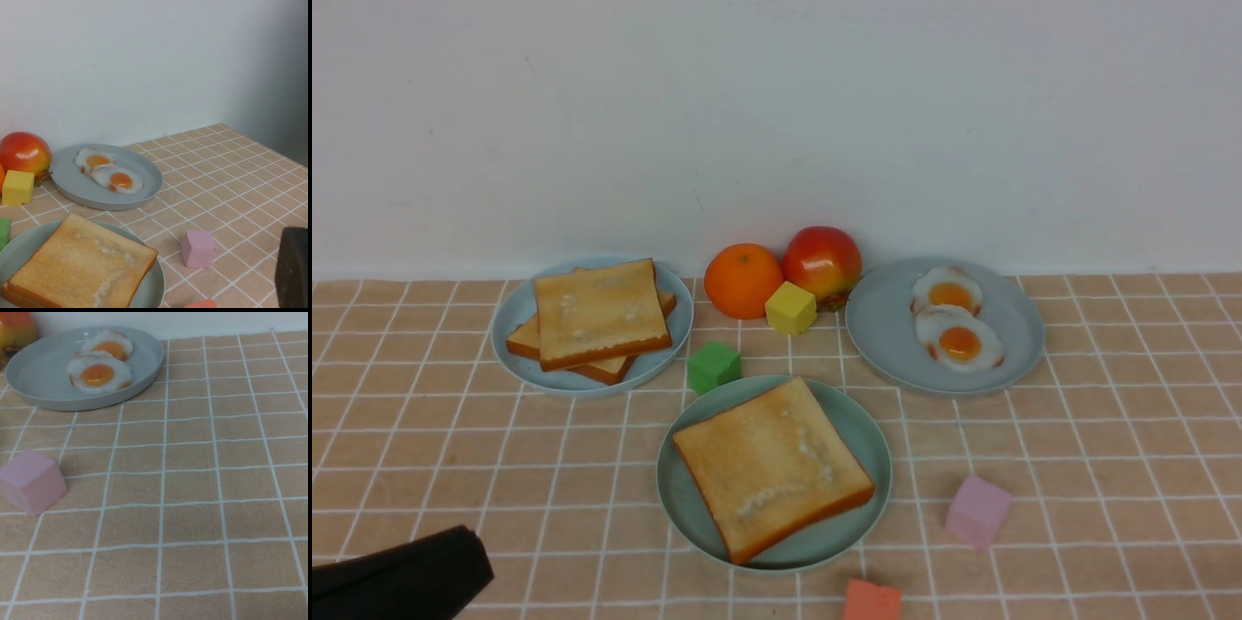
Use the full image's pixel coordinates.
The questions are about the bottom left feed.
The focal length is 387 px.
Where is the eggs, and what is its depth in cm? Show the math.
Pixel: (98, 373)
Edge pixels: (68, 379), (128, 365)
Apparent size = sqrt((128 - 68)^2 + (379 - 365)^2) = 62 px
Actual size: about 7.1 cm
Depth = focal length * actual size / apparent size = 387 * 7.1 / 62 = 44.3 cm
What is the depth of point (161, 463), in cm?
35.2
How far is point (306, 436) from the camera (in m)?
0.370
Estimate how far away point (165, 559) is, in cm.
27.6
